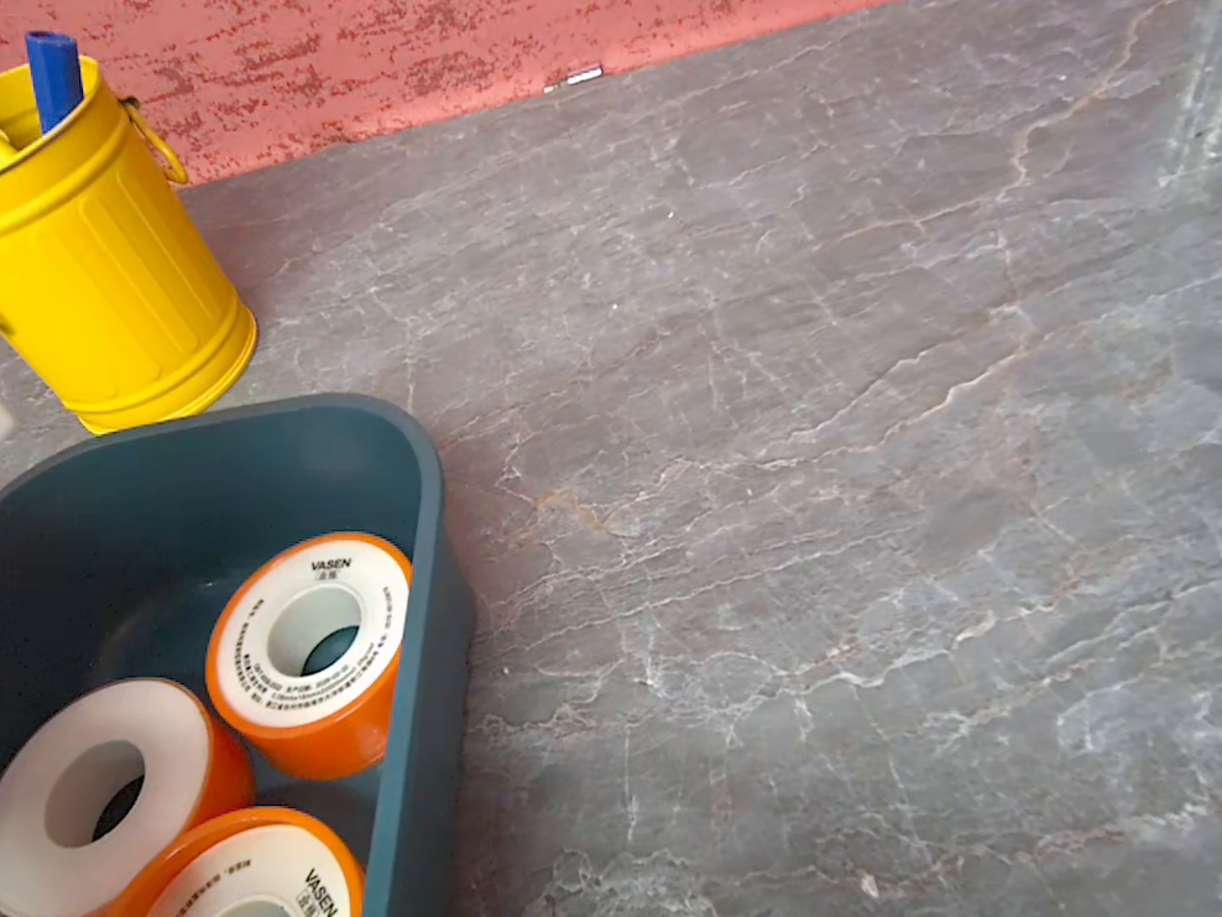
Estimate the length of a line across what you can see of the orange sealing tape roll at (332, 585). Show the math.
True size ≈ 7.2 cm
Edges: (285, 772), (323, 536)
Size in pixels = √((323 − 285)² + (772 − 536)²) = 239 px
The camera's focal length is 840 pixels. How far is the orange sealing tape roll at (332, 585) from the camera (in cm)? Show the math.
Depth = focal length × true size / size in pixels = 840 × 7.2 / 239 = 25.3 cm
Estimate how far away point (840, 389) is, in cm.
30.7
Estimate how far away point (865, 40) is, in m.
0.439
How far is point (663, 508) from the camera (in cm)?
29.2
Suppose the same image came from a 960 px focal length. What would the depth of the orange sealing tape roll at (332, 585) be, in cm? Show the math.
Depth = focal length × true size / size in pixels = 960 × 7.2 / 239 = 28.9 cm
